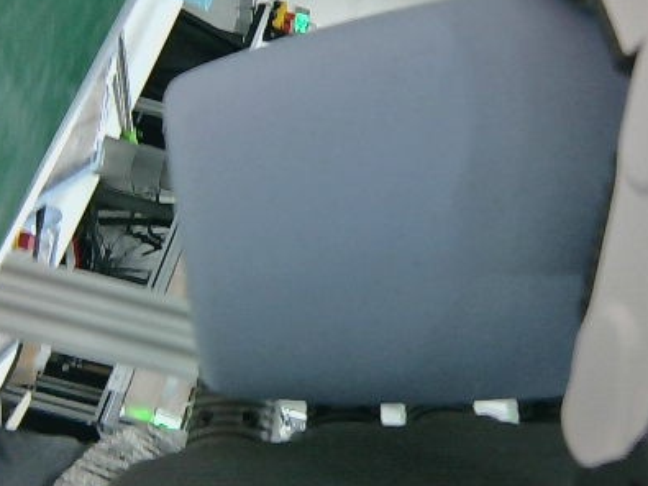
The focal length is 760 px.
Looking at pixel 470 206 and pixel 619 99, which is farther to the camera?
pixel 470 206

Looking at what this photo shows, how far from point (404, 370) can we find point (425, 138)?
0.051 m

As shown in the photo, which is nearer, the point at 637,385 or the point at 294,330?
the point at 637,385

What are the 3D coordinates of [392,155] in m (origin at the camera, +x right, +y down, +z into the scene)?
(0.016, -0.020, 0.170)

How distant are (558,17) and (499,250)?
0.167 feet

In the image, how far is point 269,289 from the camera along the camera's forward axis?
0.606ft

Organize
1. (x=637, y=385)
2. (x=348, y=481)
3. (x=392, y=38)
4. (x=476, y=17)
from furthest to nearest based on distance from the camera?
(x=392, y=38) → (x=476, y=17) → (x=348, y=481) → (x=637, y=385)

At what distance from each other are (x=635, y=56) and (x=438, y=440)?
81 millimetres

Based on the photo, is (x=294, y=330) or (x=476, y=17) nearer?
(x=476, y=17)

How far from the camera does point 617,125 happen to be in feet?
0.406

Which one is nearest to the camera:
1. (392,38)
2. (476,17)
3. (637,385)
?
(637,385)

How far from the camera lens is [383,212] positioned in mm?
173

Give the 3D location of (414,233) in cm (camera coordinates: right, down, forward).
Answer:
(2.1, -0.2, 17.3)

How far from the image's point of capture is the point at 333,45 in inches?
7.01

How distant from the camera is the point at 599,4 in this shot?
11.0cm

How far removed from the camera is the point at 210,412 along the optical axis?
0.531 feet

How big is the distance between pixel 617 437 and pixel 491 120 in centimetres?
7.4

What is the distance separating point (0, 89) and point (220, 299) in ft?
0.720

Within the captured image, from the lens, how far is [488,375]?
0.143 metres

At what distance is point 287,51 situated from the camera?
0.183m

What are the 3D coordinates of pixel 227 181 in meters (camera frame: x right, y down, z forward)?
(-0.023, -0.015, 0.181)

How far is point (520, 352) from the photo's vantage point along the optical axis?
0.141 m

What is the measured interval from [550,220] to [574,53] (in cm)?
3.0
